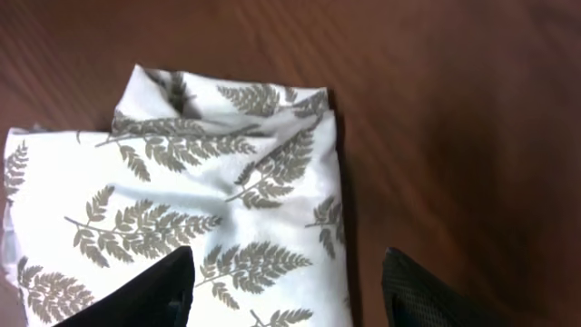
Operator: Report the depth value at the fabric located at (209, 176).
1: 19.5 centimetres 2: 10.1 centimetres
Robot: 1
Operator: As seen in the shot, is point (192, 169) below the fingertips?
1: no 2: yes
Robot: 1
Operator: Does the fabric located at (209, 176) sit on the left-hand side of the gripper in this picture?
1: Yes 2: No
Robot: 1
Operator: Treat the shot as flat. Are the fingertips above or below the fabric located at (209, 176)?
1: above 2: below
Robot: 2
